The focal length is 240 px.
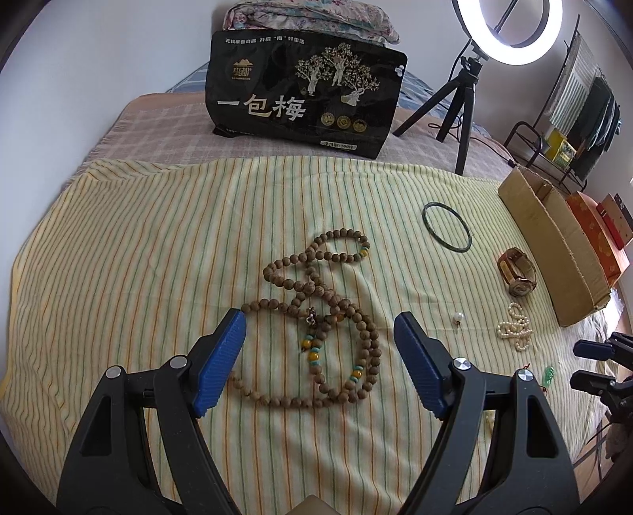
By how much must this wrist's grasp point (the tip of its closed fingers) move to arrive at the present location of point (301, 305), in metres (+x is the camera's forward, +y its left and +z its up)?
(0.036, 0.011, -0.004)

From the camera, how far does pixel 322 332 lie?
0.511ft

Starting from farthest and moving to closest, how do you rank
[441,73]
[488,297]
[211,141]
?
[441,73]
[211,141]
[488,297]

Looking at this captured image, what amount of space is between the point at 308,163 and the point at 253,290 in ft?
0.527

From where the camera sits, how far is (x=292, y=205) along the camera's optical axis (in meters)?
0.220

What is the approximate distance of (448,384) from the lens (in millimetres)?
61

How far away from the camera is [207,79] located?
0.225m

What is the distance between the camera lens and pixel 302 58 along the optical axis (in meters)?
0.213

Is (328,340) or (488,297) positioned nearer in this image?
(328,340)

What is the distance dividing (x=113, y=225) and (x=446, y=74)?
196.0 centimetres

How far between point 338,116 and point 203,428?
32.3cm

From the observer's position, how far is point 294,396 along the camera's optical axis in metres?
0.129

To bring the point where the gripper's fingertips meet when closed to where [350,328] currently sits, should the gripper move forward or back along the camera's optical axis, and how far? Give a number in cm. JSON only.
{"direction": "forward", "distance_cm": 3.2}

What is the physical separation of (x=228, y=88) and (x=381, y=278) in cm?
27.4

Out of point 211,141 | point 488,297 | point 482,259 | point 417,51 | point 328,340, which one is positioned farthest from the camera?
point 417,51

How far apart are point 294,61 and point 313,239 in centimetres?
20.7

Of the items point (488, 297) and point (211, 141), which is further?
point (211, 141)

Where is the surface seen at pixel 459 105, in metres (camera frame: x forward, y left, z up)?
(0.310, -0.242, 0.246)

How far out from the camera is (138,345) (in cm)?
12.2

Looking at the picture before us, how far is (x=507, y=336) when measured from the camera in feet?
0.561

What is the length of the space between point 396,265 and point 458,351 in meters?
0.092

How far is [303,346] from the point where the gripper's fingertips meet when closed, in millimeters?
34

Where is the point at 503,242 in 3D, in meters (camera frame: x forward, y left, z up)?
(0.251, -0.244, 0.009)

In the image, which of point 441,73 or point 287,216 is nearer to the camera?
point 287,216

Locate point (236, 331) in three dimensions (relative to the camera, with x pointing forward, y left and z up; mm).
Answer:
(102, 37, -37)

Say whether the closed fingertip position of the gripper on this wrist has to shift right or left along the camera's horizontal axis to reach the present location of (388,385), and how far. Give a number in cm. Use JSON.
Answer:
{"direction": "right", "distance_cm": 4.8}

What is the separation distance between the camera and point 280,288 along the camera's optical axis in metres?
0.171
